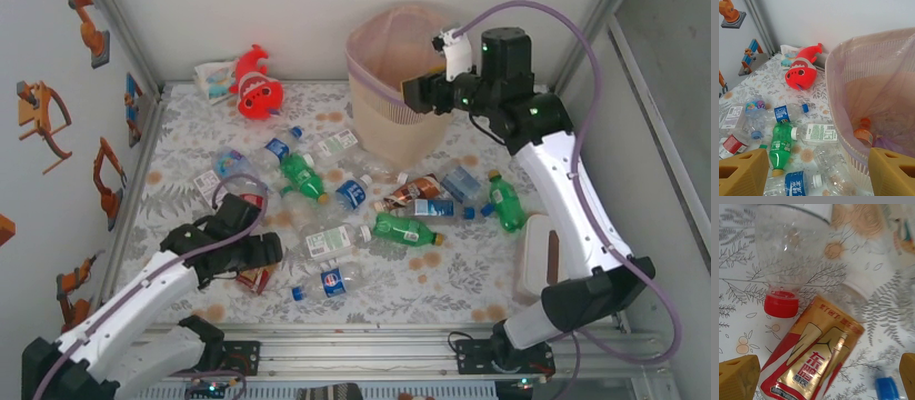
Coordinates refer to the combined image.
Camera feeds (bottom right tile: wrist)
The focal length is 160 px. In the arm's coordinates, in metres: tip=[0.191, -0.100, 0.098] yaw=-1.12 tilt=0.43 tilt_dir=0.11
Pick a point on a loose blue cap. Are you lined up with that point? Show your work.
Loose blue cap: at (886, 388)
Spot straight below the gripper: (823, 344)
Error right in the image ~ 0.072 m
Error up in the image ~ -0.064 m
Image right, in the arm's axes = (cos(yaw), sin(yaw)) = (cos(-1.12), sin(-1.12)) = (0.436, -0.900)
Image up, in the arm's axes = (-sin(yaw), cos(yaw)) = (0.900, 0.436)
Move = error right * image right + error up * image up = 0.072 * (0.436, -0.900) + (-0.064) * (0.900, 0.436) = (-0.026, -0.093) m
Target = tip + move = (0.191, -0.100) + (-0.026, -0.093) = (0.165, -0.193) m
Length of the move = sqrt((-0.026)**2 + (-0.093)**2) = 0.097 m
Lined up (within 0.02 m)? 0.097 >= 0.02, so no
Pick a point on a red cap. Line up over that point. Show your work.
Red cap: at (781, 304)
Spot straight below the gripper: (823, 344)
Error right in the image ~ -0.033 m
Error up in the image ~ 0.033 m
Image right, in the arm's axes = (cos(yaw), sin(yaw)) = (cos(-1.12), sin(-1.12)) = (0.436, -0.900)
Image up, in the arm's axes = (-sin(yaw), cos(yaw)) = (0.900, 0.436)
Move = error right * image right + error up * image up = -0.033 * (0.436, -0.900) + 0.033 * (0.900, 0.436) = (0.015, 0.044) m
Target = tip + move = (0.191, -0.100) + (0.015, 0.044) = (0.206, -0.056) m
Length of the move = sqrt(0.015**2 + 0.044**2) = 0.046 m
Lined up before moving (within 0.02 m)? 0.046 >= 0.02, so no
